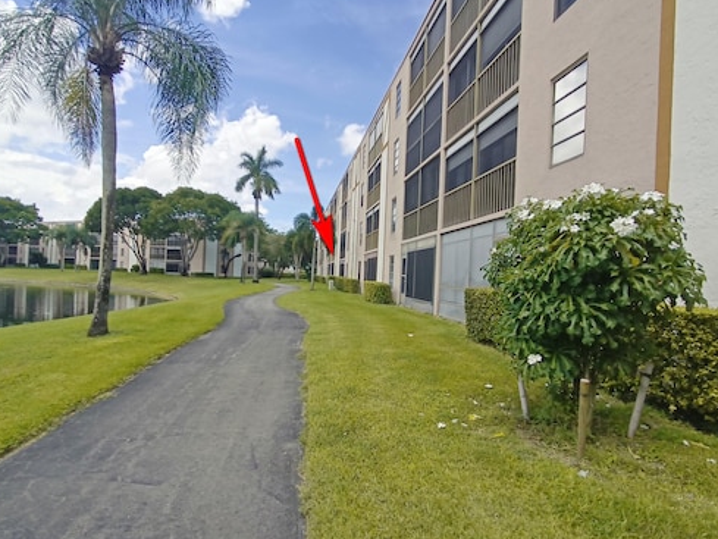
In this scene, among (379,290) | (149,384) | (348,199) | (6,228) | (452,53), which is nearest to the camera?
(149,384)

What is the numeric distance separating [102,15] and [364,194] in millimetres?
23244

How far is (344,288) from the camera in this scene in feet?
113

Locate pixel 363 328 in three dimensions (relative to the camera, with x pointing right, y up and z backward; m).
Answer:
(0.10, -1.71, -12.18)

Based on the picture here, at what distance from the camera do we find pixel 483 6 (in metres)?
13.4

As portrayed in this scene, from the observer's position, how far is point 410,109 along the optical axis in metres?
21.0

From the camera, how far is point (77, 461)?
3819 millimetres

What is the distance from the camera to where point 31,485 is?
11.0 feet

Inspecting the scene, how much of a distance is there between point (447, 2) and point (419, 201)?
770 cm

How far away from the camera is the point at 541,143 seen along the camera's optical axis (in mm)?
9892

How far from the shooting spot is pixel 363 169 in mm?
33759

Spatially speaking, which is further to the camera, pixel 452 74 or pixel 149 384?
pixel 452 74

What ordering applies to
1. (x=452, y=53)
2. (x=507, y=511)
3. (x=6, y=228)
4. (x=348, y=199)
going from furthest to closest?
(x=6, y=228)
(x=348, y=199)
(x=452, y=53)
(x=507, y=511)

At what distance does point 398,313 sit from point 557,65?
10.0m

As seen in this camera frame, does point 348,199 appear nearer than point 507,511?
No

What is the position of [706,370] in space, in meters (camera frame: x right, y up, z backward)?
(3.64, -1.07, -4.67)

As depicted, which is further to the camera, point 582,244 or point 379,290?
point 379,290

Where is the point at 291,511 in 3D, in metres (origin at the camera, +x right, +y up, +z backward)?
(-0.51, -1.81, -3.12)

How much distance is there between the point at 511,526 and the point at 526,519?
0.17 meters

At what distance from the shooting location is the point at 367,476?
11.6ft

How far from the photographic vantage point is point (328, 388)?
618 cm

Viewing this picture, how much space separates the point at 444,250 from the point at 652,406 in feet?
33.3

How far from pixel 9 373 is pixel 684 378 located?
9.37m
